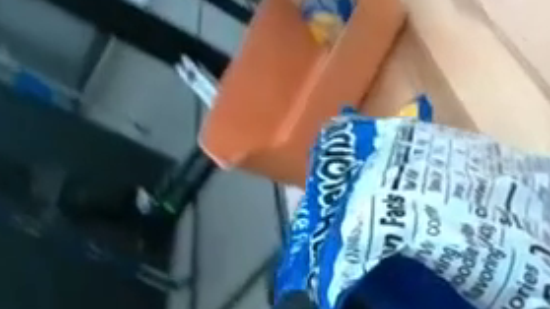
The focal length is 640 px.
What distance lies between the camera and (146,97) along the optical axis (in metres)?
5.053

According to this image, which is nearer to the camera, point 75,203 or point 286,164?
point 286,164

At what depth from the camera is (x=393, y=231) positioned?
10.2cm

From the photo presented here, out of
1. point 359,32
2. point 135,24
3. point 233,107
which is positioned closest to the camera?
point 359,32

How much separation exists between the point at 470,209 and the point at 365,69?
430 millimetres

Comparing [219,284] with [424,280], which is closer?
[424,280]

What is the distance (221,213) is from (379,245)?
3083mm

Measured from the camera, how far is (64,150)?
11.094 ft

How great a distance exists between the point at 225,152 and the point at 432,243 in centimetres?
48.7

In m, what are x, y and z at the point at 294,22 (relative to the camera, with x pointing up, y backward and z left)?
(0.127, -0.632, -0.018)

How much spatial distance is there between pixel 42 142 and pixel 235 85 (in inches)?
117.10

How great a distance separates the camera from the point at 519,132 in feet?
1.218

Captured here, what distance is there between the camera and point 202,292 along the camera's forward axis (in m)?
2.957

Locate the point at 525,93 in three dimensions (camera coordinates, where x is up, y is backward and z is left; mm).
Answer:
(35, -381, -145)

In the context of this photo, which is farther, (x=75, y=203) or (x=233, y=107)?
(x=75, y=203)

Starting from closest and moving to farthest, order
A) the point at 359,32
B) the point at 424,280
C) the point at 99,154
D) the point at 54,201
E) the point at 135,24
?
the point at 424,280, the point at 359,32, the point at 135,24, the point at 54,201, the point at 99,154

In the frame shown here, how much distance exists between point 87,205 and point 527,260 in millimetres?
760

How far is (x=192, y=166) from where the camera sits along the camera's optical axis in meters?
0.837

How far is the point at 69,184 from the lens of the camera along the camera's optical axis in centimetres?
80.3

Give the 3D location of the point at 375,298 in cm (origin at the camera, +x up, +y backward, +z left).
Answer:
(-2.4, -10.4, -1.6)

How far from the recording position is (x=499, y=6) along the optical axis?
441 millimetres

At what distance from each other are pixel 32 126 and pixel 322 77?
316.9 cm

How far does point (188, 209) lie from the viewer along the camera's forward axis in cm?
84.4
